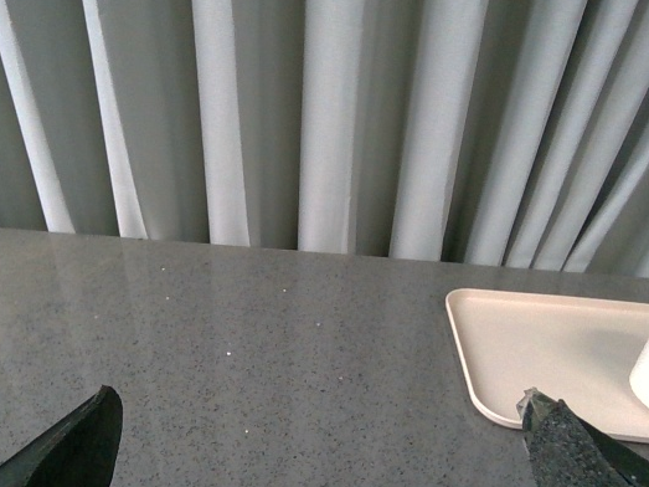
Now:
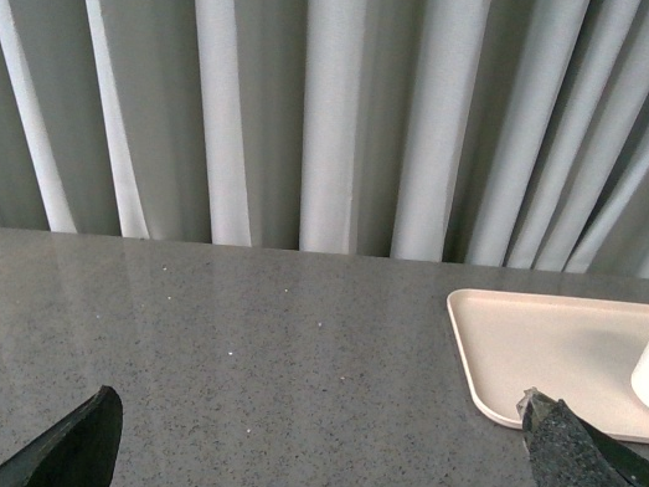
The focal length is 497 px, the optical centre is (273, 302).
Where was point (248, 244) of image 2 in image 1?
[247, 243]
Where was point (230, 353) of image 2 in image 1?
[228, 353]
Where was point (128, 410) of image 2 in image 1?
[126, 411]
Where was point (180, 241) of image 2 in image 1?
[179, 241]
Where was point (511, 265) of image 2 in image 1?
[510, 264]
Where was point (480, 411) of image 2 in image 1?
[479, 411]
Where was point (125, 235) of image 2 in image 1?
[124, 235]
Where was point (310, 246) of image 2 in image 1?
[309, 246]
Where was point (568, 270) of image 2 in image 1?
[567, 269]
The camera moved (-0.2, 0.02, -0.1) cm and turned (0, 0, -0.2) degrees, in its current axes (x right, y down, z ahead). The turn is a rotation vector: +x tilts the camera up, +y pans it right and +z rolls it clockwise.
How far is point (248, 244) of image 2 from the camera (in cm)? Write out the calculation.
Match in image 1: (247, 243)
Lens distortion: small
Without the rotation = (247, 243) rotated by (0, 0, 0.2) degrees = (247, 243)
Shift in x = 247 - 248 = -1 px, too small to triangulate
Depth ≈ 72.0 cm
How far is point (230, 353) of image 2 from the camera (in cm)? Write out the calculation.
Match in image 1: (228, 353)
Lens distortion: small
Without the rotation = (228, 353) rotated by (0, 0, 0.2) degrees = (228, 353)
Shift in x = 228 - 230 = -2 px, too small to triangulate
Depth ≈ 50.3 cm
